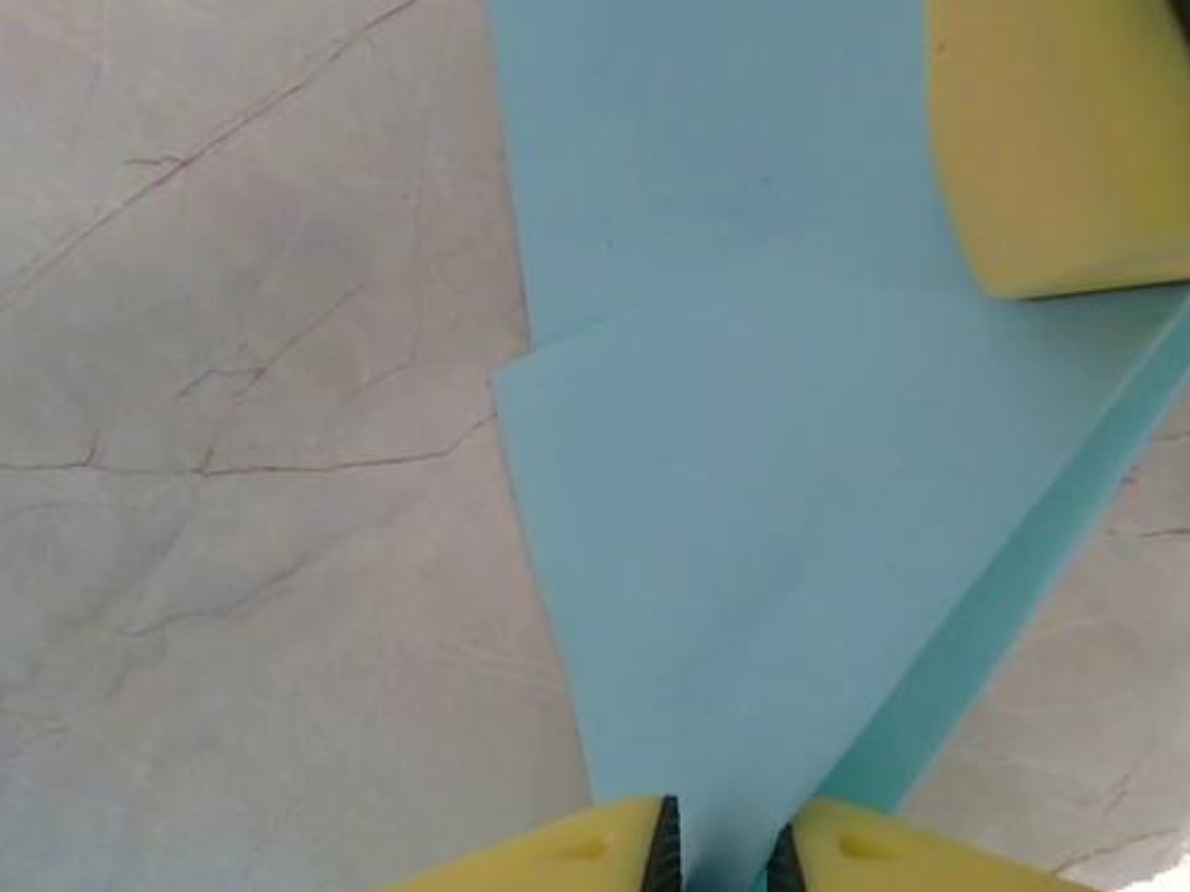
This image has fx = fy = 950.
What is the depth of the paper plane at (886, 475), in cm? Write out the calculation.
True span ≈ 7.3 cm
Edges: (516, 488), (1126, 468)
Span in pixels = √((1126 − 516)² + (488 − 468)²) = 610 px
Depth = focal length × true span ÷ span in pixels = 950 × 7.3 ÷ 610 = 11.4 cm
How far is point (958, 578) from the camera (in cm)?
10.8
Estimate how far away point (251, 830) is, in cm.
11.2
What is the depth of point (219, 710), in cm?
11.4
